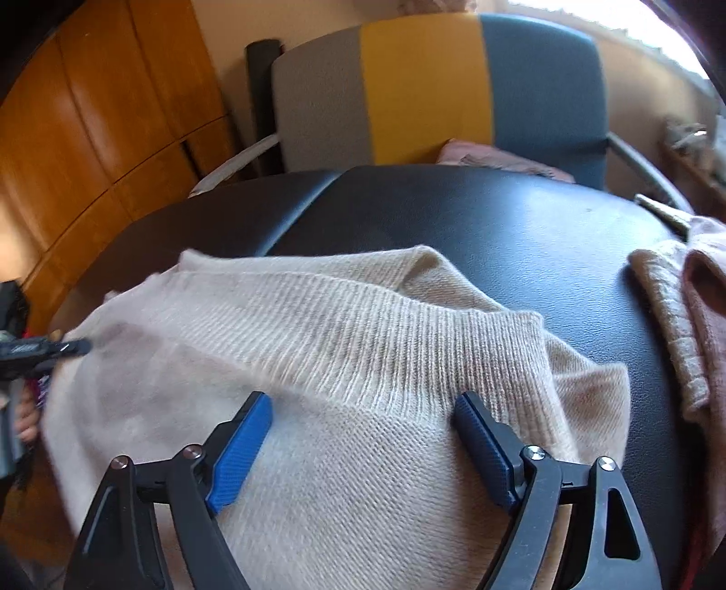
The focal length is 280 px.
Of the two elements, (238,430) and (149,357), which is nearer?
(238,430)

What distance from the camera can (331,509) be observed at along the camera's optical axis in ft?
0.263

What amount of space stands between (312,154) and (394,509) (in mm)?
982

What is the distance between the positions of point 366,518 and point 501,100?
792 millimetres

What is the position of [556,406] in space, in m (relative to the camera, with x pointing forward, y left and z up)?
(0.090, -0.080, -0.036)

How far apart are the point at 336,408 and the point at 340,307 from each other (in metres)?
0.052

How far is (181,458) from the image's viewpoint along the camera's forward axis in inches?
2.48

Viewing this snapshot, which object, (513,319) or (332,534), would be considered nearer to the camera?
(332,534)

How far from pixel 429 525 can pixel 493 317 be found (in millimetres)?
97

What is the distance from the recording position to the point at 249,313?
14.4cm

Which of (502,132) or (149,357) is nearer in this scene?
(149,357)

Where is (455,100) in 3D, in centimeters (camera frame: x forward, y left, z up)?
(52.3, -24.2, 55.2)

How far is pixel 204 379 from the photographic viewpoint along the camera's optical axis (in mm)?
121

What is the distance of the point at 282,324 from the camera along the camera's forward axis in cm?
13.6

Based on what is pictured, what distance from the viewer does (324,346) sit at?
126 mm

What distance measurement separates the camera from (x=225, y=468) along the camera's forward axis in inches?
2.66

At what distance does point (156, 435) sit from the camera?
0.104 metres
